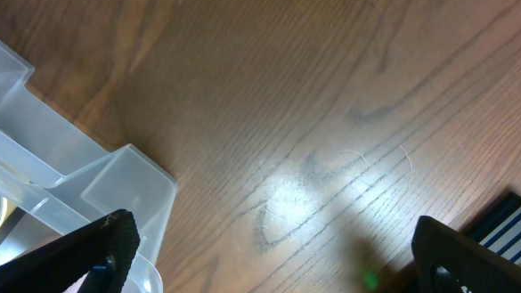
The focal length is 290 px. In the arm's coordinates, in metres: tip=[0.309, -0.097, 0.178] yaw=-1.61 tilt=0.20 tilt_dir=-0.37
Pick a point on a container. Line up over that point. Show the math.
Container: pixel (69, 181)
Where the gripper would land: (258, 120)
Error right in the image ≈ -0.188 m
Error up in the image ≈ -0.060 m
Image right, in the arm's axes = (cos(yaw), sin(yaw)) = (cos(-1.61), sin(-1.61)) = (-0.039, -0.999)
Image up, in the arm's axes = (-sin(yaw), cos(yaw)) = (0.999, -0.039)
Move = error right · image right + error up · image up = -0.188 · (-0.039, -0.999) + (-0.060) · (0.999, -0.039) = (-0.053, 0.190) m
Target = tip + move = (0.309, -0.097) + (-0.053, 0.190) = (0.256, 0.093) m
Length of the move = √((-0.053)² + 0.190²) = 0.197 m
Lined up before moving (within 0.02 m)? 0.197 ≥ 0.02, so no
